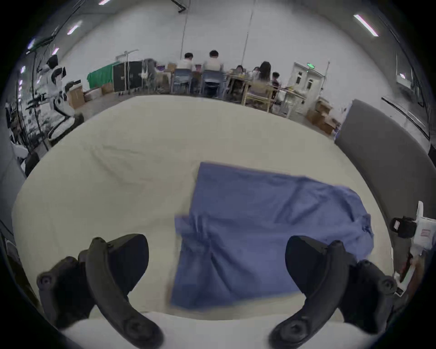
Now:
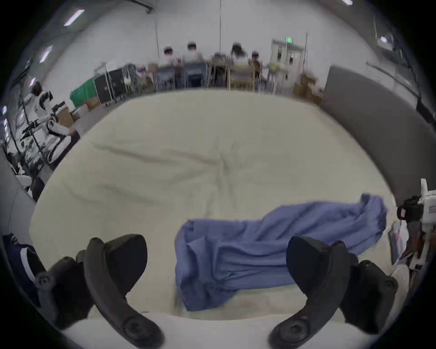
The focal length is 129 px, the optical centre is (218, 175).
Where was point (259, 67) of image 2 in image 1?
[277, 87]
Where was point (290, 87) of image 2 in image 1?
[304, 112]
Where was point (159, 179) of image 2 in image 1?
[136, 211]
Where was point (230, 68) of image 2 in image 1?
[248, 84]
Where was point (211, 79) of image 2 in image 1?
[227, 91]
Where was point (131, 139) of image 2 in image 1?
[122, 142]
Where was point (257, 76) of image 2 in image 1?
[273, 96]
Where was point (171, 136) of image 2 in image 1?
[167, 150]
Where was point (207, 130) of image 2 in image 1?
[211, 152]
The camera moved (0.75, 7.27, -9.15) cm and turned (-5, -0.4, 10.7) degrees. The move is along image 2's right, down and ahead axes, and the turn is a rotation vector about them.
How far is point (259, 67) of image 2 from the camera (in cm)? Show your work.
In image 1: (277, 87)
Lens distortion: too large to triangulate
Depth: about 235.5 cm
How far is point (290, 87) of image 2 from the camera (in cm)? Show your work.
In image 1: (304, 112)
Lens distortion: too large to triangulate
Depth: about 443.1 cm
